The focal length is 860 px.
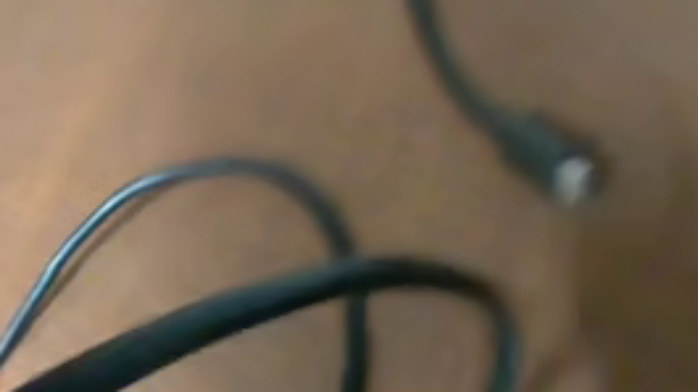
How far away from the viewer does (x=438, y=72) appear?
0.737 feet

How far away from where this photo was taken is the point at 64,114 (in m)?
0.325

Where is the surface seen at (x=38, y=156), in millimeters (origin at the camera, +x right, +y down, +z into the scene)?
(-118, -15, 321)

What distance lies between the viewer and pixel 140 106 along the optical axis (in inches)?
11.70

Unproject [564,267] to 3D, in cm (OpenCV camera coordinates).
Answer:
(4.5, 1.5, 18.2)

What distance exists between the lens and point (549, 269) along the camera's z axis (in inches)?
7.23

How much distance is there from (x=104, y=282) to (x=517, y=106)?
0.140 metres

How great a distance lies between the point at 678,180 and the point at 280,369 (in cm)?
10.2

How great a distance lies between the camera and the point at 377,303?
20.4 centimetres

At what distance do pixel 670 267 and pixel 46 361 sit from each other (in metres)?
0.189

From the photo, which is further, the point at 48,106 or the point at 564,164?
the point at 48,106

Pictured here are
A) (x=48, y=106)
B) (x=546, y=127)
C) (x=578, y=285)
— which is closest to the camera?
(x=578, y=285)

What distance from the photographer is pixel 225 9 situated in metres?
0.294

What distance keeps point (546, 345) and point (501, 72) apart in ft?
0.237

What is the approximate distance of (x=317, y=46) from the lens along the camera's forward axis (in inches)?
10.17

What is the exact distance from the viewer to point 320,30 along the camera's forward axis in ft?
0.855

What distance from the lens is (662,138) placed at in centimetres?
18.3

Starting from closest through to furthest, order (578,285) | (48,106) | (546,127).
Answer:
(578,285), (546,127), (48,106)

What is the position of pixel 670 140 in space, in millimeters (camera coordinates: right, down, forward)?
(67, -12, 181)

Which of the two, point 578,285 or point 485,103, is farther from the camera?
point 485,103

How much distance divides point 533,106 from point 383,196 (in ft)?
0.142

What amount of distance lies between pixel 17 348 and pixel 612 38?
20.5 centimetres

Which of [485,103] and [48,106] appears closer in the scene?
[485,103]
